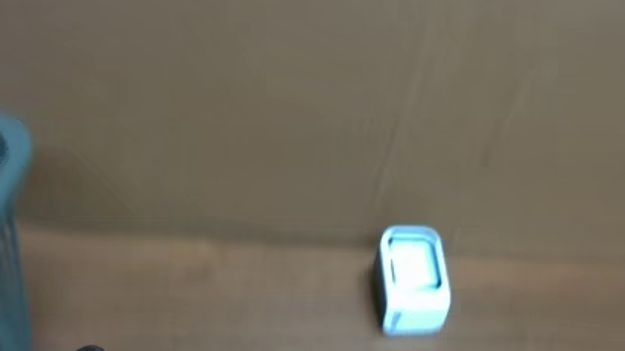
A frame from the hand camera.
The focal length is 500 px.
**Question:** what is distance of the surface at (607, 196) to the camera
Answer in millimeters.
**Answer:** about 734 millimeters

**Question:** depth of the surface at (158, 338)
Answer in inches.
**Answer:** about 23.8 inches

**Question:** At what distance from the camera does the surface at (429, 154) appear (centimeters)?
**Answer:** about 67.8 centimeters

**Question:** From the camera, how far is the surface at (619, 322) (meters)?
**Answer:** about 0.716 meters

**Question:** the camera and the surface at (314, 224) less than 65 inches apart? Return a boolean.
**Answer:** true

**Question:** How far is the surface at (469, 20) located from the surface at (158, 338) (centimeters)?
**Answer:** about 52.5 centimeters

